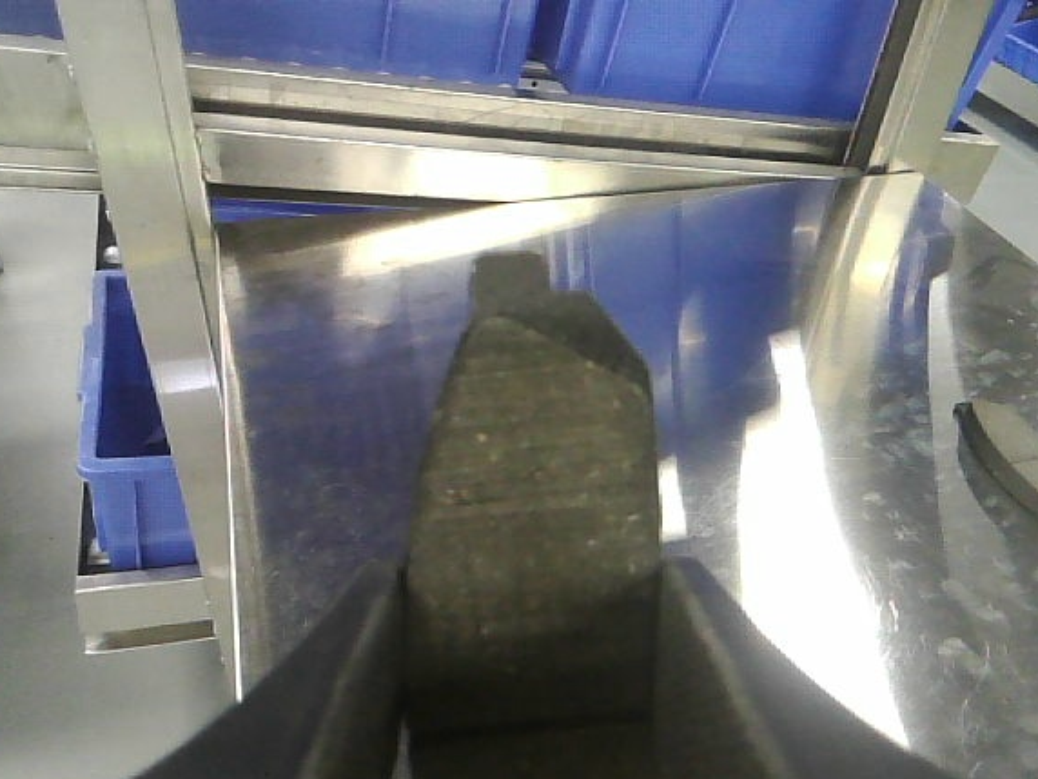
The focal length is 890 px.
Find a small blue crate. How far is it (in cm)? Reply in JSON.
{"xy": [126, 462], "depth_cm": 90.7}
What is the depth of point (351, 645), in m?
0.095
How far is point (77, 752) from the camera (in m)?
1.238
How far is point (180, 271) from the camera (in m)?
0.646
